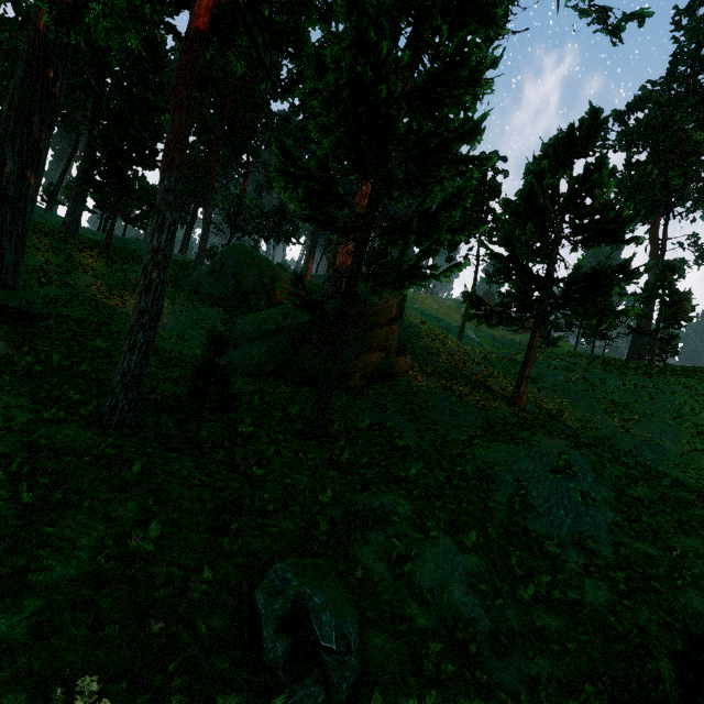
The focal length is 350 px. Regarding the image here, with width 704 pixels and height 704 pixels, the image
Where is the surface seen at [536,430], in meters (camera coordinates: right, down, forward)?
(8.50, 3.63, 16.23)

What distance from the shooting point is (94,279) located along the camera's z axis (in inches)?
845

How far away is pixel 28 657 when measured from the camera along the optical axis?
445 cm

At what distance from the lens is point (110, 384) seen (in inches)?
464

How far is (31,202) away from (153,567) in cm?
1552

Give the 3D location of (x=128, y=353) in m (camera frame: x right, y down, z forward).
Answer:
(-6.36, 0.05, 10.01)

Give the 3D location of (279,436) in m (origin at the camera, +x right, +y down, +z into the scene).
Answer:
(-2.50, 2.92, 12.23)

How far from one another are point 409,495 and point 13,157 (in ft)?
61.2

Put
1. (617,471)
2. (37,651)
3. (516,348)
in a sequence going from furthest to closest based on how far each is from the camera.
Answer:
(516,348) → (617,471) → (37,651)

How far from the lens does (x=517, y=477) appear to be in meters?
13.2

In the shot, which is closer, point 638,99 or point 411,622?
point 411,622

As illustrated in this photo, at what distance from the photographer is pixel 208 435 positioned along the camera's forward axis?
11352 millimetres

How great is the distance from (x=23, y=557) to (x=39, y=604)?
3.25 ft

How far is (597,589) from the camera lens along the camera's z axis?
973cm

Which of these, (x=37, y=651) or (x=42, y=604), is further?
(x=42, y=604)

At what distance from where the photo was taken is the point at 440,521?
10.3 meters

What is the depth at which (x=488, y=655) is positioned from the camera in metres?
7.32

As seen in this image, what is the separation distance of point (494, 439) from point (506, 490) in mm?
2806

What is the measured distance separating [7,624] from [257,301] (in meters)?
22.5

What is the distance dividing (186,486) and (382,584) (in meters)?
5.14

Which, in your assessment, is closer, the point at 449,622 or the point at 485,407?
the point at 449,622

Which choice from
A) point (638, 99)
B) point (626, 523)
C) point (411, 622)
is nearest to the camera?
point (411, 622)

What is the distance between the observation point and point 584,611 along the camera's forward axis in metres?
9.06
